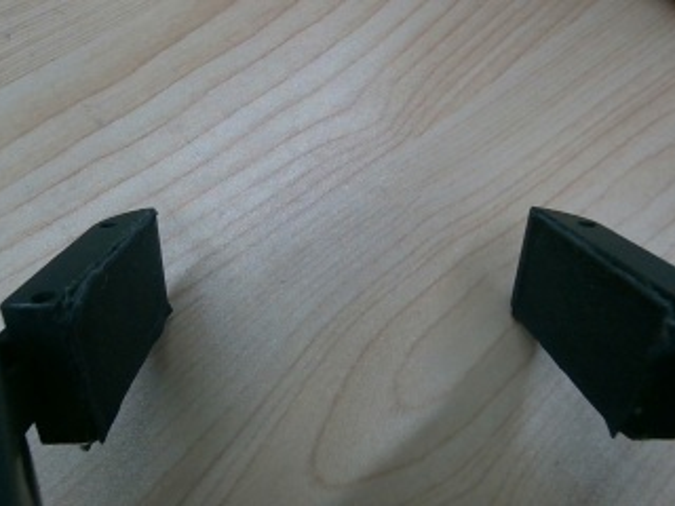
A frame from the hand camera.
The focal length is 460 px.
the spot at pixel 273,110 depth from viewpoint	0.127 meters
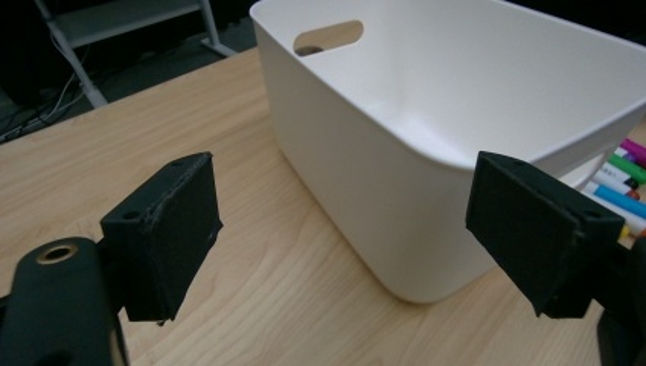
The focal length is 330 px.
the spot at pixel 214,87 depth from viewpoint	0.479 meters
